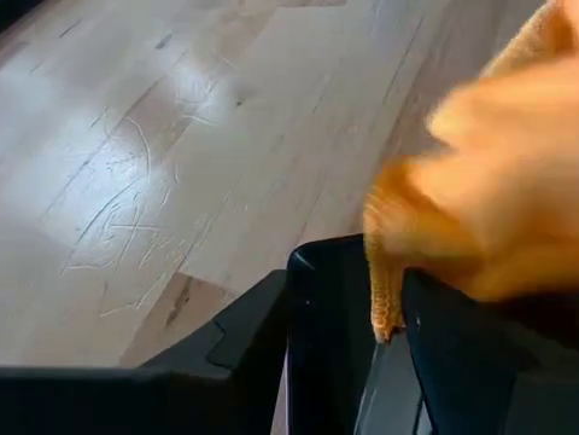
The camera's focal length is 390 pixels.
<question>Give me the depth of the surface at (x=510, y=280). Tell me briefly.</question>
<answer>Looks like 3.8 in.</answer>
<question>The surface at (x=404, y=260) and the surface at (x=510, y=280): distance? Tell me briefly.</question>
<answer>I get 1.1 in.</answer>
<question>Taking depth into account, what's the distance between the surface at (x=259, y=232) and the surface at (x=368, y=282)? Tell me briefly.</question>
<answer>1.7 in or so.</answer>
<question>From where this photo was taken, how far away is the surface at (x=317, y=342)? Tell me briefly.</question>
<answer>It's roughly 4.4 in from the lens.</answer>
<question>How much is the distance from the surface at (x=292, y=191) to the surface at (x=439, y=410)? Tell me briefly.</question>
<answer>3.4 in</answer>
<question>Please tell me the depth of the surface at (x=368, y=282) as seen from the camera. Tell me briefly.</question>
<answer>The surface at (x=368, y=282) sits about 4.5 in away.</answer>
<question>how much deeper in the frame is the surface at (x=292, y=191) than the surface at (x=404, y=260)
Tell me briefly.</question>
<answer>Depth difference is 1.7 in.</answer>
